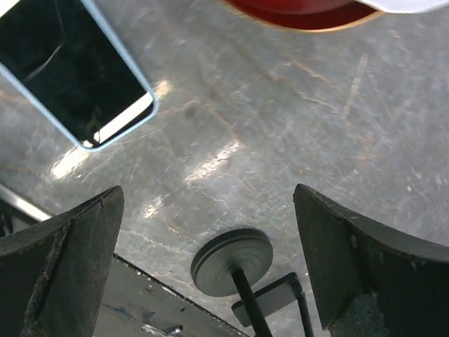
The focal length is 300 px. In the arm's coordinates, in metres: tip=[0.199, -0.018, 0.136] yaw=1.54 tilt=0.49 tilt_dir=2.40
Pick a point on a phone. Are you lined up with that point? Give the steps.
Phone: pixel (39, 28)
Where the gripper would land: (161, 108)
Offset right in the picture ≈ -0.075 m
Offset up in the picture ≈ 0.070 m
Picture right, in the arm's axes = (cos(yaw), sin(yaw)) = (cos(1.54), sin(1.54)) = (0.031, 1.000)
Picture up, in the arm's axes = (-sin(yaw), cos(yaw)) = (-1.000, 0.031)
Move = offset right * picture right + offset up * picture up = -0.075 * (0.031, 1.000) + 0.070 * (-1.000, 0.031) = (-0.072, -0.073) m
New position = tip + move = (0.199, -0.018) + (-0.072, -0.073) = (0.127, -0.091) m
Distance to move = sqrt((-0.072)^2 + (-0.073)^2) = 0.103 m
Lined up (within 0.02 m)? 0.103 >= 0.02, so no
